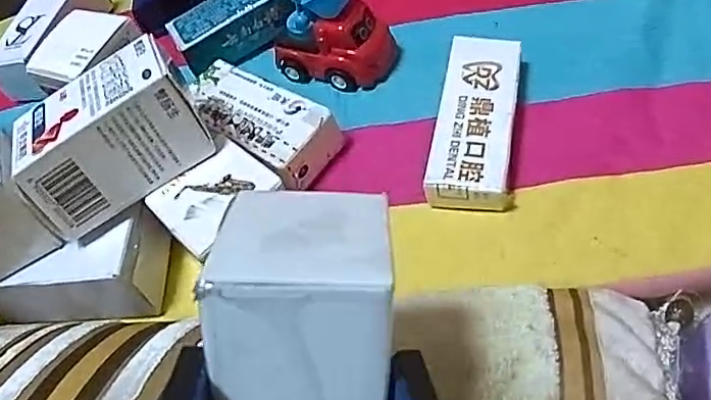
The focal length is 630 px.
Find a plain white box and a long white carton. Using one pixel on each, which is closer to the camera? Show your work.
Plain white box: at (299, 301), depth ≈ 10.5 cm
Long white carton: at (472, 122), depth ≈ 23.6 cm
Compare the depths: 10.5 < 23.6
Closer to the camera: plain white box
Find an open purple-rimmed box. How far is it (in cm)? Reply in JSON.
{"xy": [702, 362], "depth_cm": 16.9}
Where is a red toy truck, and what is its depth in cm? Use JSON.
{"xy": [340, 46], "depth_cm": 27.0}
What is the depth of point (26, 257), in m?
0.23
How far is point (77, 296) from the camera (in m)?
0.24
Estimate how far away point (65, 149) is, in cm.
20.6
